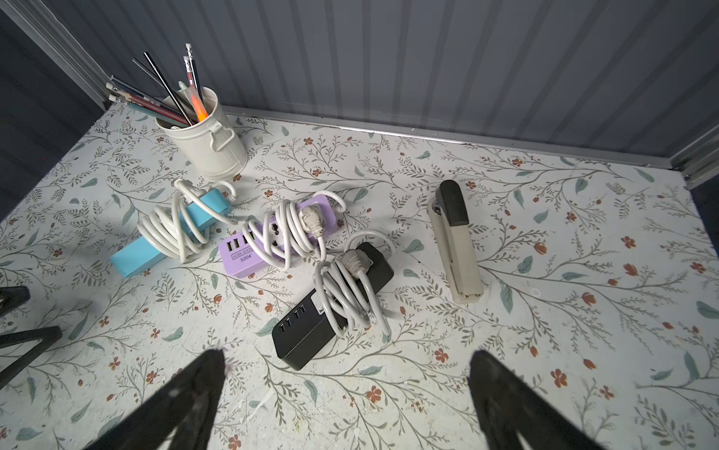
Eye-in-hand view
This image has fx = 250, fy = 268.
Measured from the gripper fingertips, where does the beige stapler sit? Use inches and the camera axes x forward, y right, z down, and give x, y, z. (9.4, 5.0, -2.7)
